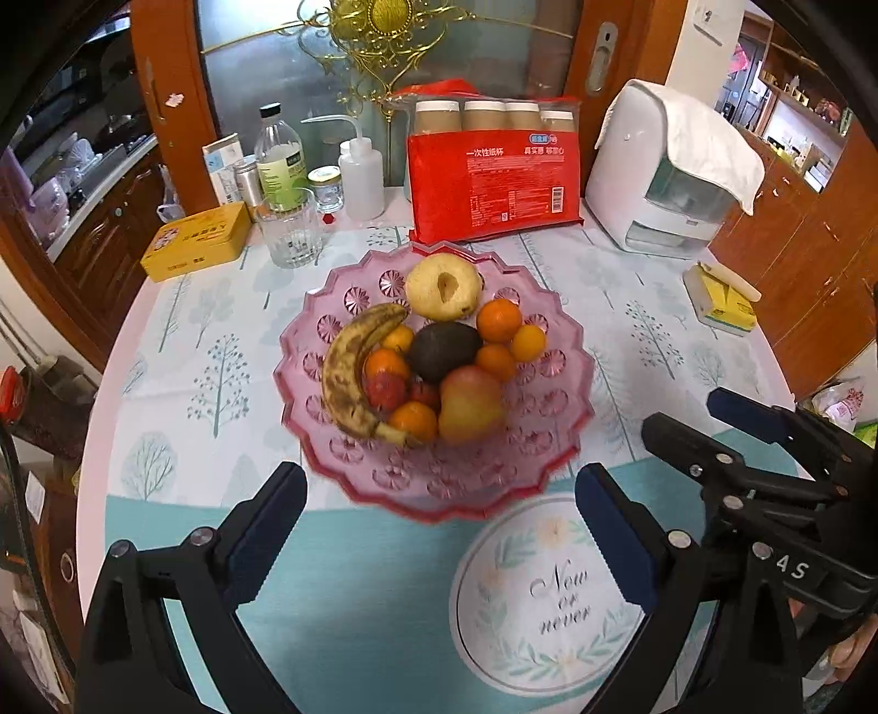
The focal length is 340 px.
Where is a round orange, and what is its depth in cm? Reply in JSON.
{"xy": [498, 321], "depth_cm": 31.2}
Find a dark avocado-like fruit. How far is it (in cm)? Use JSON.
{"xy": [443, 348], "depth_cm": 30.0}
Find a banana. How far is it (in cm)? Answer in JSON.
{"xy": [345, 400], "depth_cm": 26.2}
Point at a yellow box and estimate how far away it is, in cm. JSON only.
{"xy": [206, 239], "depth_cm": 38.3}
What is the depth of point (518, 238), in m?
0.476
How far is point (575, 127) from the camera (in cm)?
37.9
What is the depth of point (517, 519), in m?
0.279
